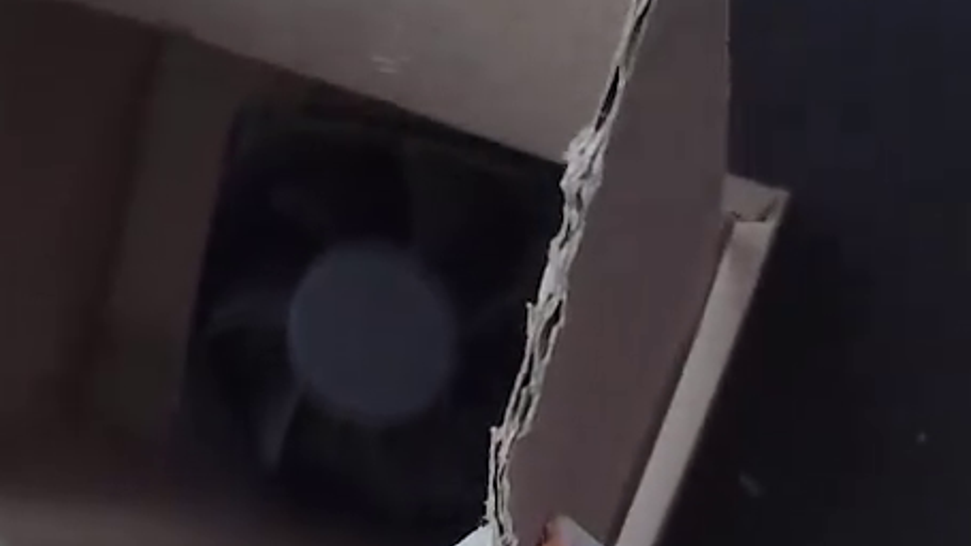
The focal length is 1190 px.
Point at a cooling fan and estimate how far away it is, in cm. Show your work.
Location: (365, 331)
Edge pixels: (319, 505), (407, 129)
Span in the image = √((407 − 319)² + (505 − 129)²) = 386 px
Real span ≈ 9.8 cm
Depth = focal length × real span / span in the image = 1190 × 9.8 / 386 = 30.2 cm
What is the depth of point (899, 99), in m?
0.258
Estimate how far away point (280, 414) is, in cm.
29.1
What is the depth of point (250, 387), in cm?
29.1
